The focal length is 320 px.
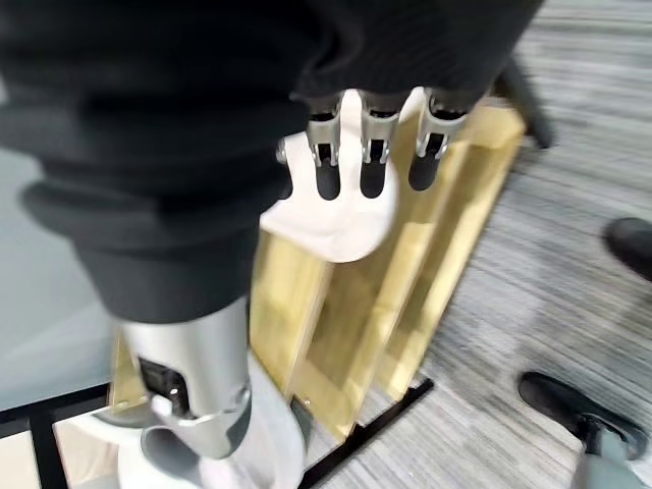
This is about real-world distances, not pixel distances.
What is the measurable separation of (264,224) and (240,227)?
22.3cm

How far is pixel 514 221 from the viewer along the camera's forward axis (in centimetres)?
55.2

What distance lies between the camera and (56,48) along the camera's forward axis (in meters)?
0.038

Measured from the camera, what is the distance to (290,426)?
0.930 feet

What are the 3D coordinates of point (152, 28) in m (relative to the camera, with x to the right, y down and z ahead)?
(-0.019, -0.028, 0.038)

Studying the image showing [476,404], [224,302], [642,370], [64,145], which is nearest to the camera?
[64,145]

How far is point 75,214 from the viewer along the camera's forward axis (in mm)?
53

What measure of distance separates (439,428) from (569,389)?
0.832 ft

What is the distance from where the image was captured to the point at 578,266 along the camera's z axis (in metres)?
0.500

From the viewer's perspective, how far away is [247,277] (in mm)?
75

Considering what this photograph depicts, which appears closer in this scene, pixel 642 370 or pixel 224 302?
pixel 224 302

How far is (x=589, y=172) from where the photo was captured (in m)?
0.485

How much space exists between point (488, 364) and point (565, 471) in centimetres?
19.4

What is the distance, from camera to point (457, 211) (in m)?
0.516

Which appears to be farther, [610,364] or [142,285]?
[610,364]

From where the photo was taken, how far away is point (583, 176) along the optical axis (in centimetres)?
48.9

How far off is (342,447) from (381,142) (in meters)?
0.452

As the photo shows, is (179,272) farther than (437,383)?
No

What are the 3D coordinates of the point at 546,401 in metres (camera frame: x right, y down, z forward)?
(0.373, 0.226, 0.509)

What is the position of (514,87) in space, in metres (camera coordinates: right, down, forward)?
(0.213, -0.182, 0.335)

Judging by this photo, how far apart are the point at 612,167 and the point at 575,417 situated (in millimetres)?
375

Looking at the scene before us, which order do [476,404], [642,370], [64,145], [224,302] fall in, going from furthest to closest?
[476,404] → [642,370] → [224,302] → [64,145]

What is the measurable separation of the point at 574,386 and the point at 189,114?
0.672 m
